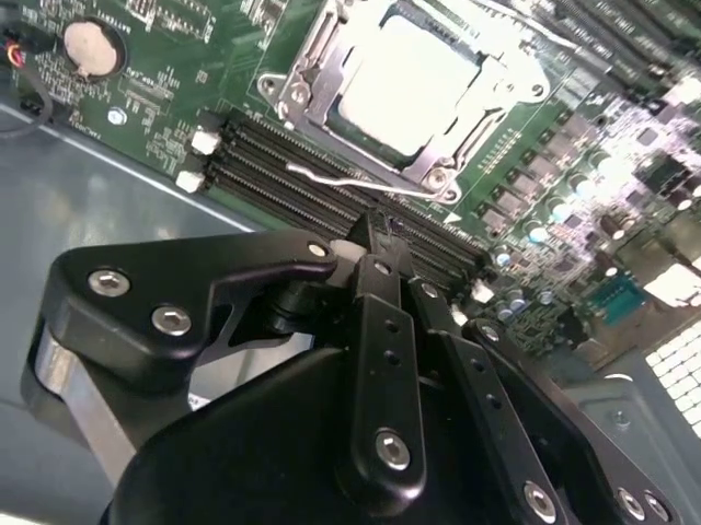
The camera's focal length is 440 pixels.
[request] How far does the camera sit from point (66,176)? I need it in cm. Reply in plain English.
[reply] Along the camera's viewing axis, point (66,176) is 19.1 cm out.
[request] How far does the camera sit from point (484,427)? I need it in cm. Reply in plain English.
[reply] Along the camera's viewing axis, point (484,427) is 7.5 cm out.
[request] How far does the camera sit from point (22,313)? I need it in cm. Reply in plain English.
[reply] Along the camera's viewing axis, point (22,313) is 26.8 cm out.
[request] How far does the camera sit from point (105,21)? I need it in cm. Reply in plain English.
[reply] Along the camera's viewing axis, point (105,21) is 16.7 cm out.
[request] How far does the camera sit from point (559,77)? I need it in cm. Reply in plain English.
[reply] Along the camera's viewing axis, point (559,77) is 17.1 cm out.
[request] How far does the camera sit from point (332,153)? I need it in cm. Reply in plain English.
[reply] Along the camera's viewing axis, point (332,153) is 19.4 cm out.
